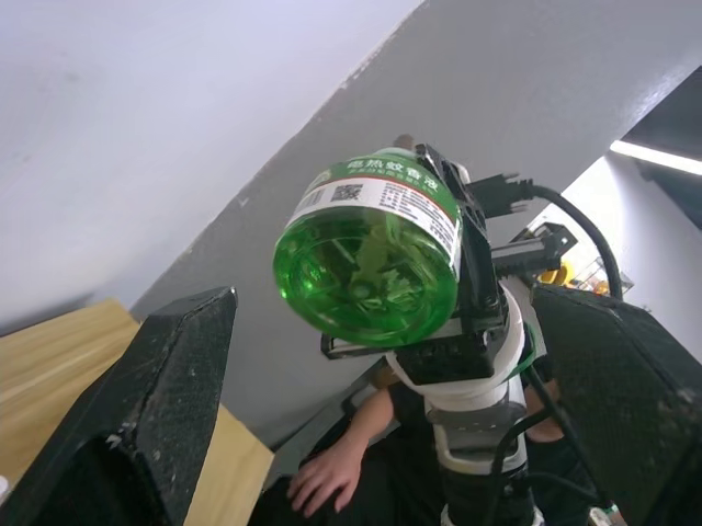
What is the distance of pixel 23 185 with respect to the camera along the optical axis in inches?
10.70

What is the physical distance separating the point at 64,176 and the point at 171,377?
294 millimetres

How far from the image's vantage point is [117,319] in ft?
1.73

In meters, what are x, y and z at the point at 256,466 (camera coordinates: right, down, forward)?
(-0.109, 0.249, 0.525)

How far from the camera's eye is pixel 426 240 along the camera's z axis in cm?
11.6

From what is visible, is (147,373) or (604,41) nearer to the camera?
(147,373)

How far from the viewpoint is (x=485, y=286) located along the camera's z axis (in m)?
0.18

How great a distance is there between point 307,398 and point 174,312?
858 millimetres

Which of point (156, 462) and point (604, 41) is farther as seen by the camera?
point (604, 41)

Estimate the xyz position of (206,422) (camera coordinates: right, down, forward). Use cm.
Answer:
(-2.7, 3.1, 8.3)

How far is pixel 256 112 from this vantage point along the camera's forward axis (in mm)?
482

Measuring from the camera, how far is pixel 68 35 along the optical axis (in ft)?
0.70

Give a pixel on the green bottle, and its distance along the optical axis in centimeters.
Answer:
(374, 258), 12.3 centimeters

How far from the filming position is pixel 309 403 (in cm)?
91.5

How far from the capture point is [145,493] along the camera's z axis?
0.06 m

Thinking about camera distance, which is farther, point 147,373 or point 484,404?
point 484,404

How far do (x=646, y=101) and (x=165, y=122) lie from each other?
2.360 feet

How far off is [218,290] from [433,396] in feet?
0.58
